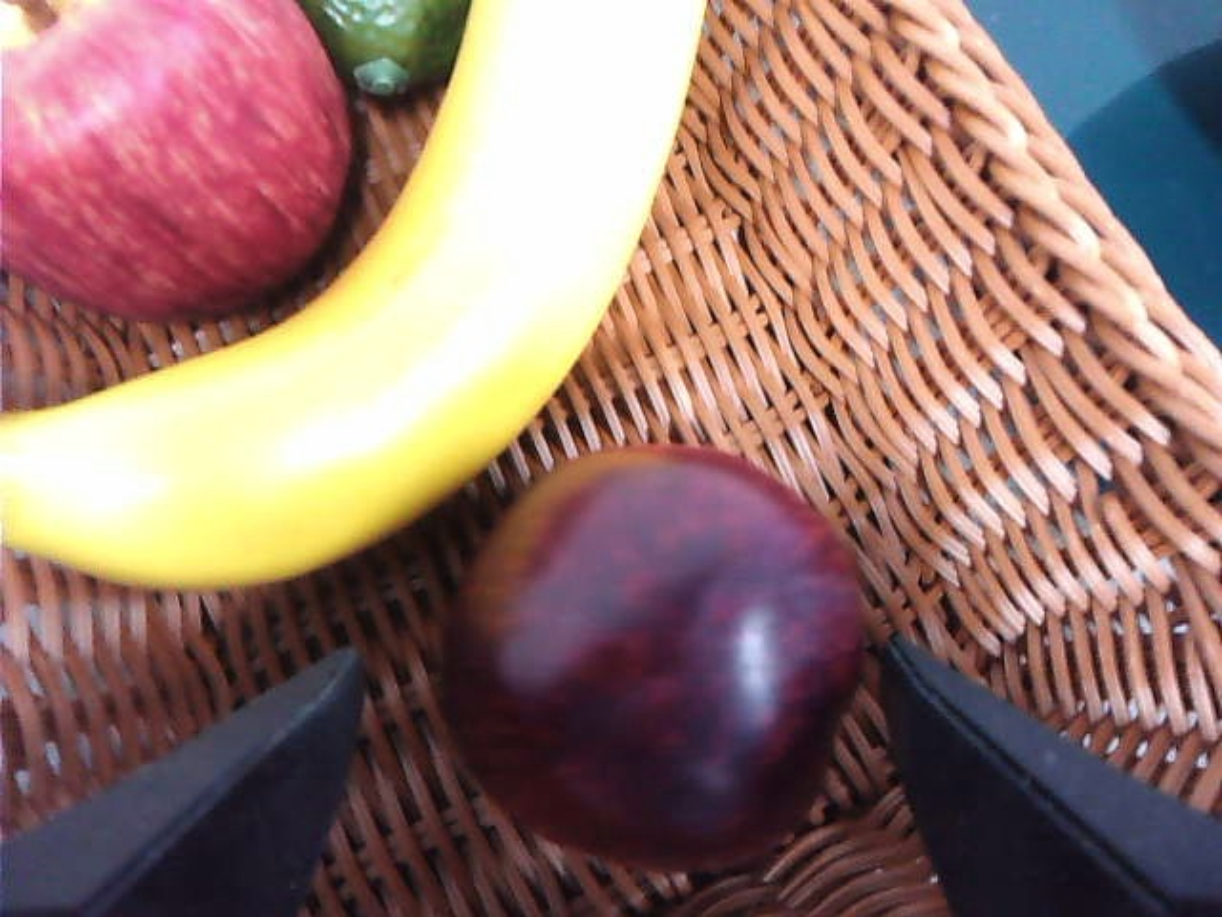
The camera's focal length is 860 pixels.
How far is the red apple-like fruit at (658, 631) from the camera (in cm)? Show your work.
Physical size ≈ 5.6 cm
Opposite edges: (581, 848), (723, 452)
Apparent size = sqrt((723 - 581)^2 + (848 - 452)^2) = 421 px
Depth = focal length * physical size / apparent size = 860 * 5.6 / 421 = 11.4 cm
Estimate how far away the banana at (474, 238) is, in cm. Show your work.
Physical size ≈ 13.0 cm
Opposite edges: (92, 573), (696, 44)
Apparent size = sqrt((696 - 92)^2 + (573 - 44)^2) = 803 px
Depth = focal length * physical size / apparent size = 860 * 13.0 / 803 = 13.9 cm
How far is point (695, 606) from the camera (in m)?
0.107
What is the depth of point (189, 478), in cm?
12.5
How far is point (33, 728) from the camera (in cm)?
12.6
